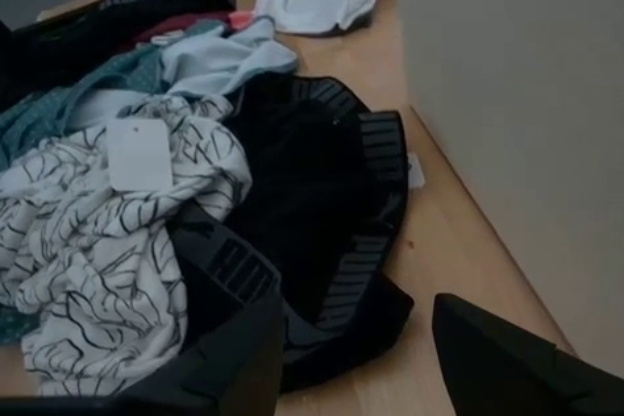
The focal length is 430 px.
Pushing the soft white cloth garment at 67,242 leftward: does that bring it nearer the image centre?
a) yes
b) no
b)
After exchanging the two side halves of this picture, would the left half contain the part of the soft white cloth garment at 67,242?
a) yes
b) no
b)
